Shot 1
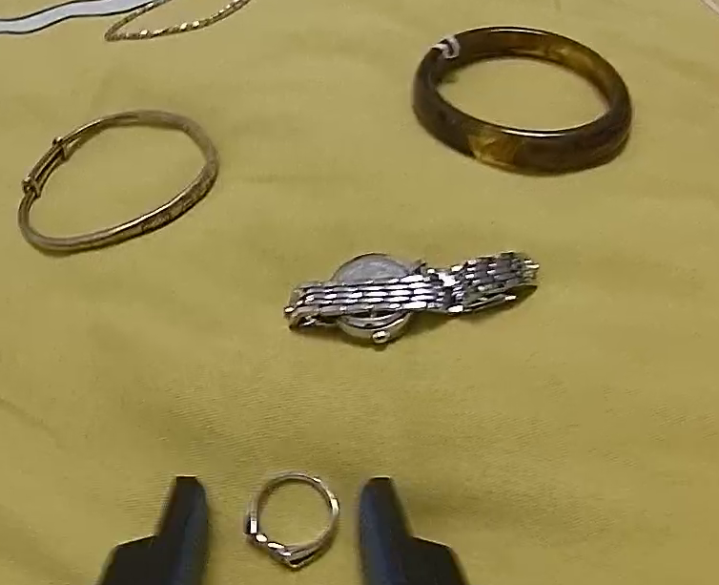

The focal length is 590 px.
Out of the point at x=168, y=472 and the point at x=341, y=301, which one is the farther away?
the point at x=341, y=301
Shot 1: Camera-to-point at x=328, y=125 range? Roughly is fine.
about 19 centimetres
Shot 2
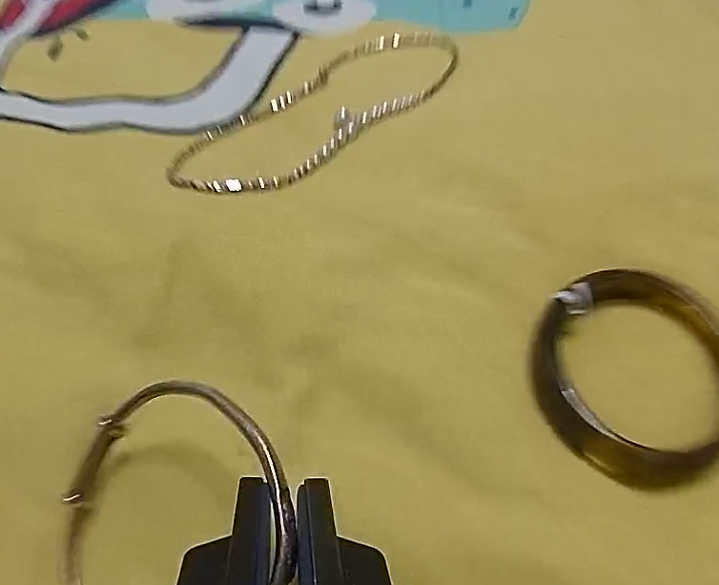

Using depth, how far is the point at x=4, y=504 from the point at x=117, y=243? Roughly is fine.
about 10 centimetres
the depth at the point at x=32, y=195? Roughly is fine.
about 22 centimetres
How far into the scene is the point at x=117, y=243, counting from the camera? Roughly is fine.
about 20 centimetres
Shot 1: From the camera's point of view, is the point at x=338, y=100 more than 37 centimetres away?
no
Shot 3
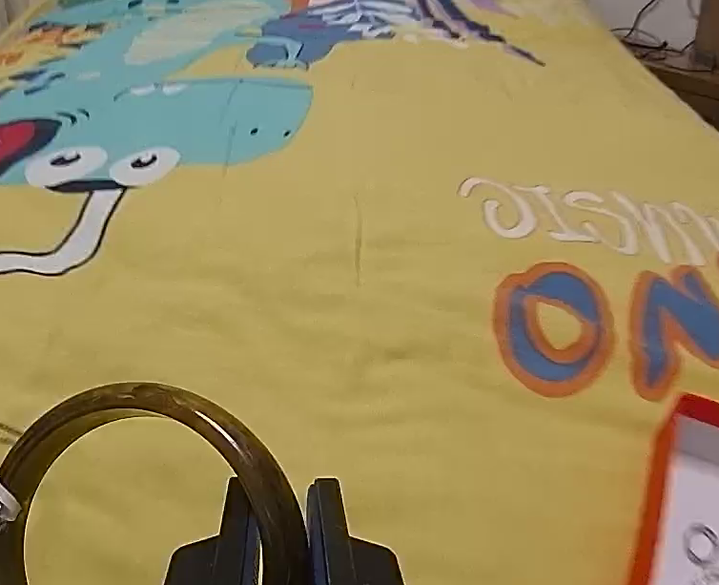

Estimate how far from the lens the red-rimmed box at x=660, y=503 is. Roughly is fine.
about 22 centimetres
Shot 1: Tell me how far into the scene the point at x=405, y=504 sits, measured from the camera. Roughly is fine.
about 11 centimetres
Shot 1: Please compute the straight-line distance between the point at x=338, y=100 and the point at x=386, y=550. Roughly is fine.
about 15 centimetres
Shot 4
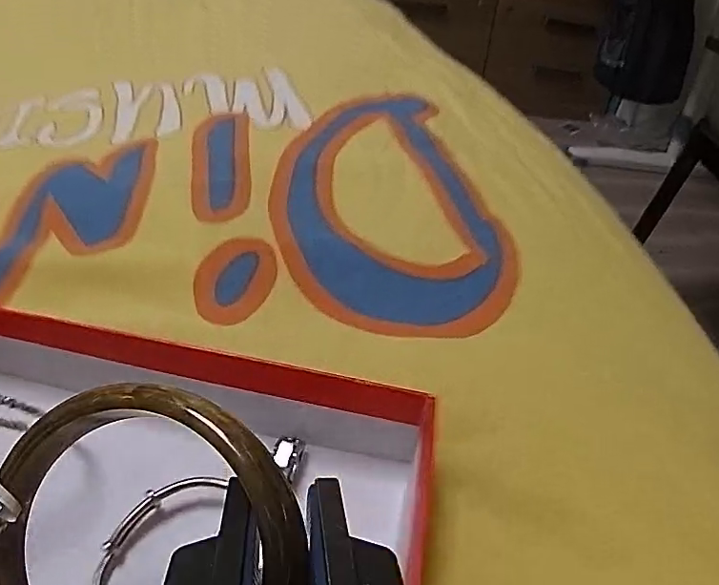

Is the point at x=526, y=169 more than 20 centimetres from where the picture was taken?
yes
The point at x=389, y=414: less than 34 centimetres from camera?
yes
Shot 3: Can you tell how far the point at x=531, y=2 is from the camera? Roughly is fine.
about 112 centimetres
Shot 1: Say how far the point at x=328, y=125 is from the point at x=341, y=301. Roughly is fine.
about 7 centimetres
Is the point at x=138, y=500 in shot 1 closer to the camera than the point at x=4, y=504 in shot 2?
yes
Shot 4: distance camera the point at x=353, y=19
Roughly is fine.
about 60 centimetres
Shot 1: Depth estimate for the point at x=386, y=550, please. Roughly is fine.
about 9 centimetres
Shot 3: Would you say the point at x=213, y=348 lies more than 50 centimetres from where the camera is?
no
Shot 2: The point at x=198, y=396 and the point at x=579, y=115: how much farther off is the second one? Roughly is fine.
about 13 centimetres
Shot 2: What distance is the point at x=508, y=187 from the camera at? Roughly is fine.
about 23 centimetres
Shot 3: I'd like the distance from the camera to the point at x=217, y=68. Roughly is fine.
about 77 centimetres
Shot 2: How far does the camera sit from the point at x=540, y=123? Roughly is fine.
about 27 centimetres
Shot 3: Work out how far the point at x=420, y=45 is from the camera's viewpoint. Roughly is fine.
about 88 centimetres
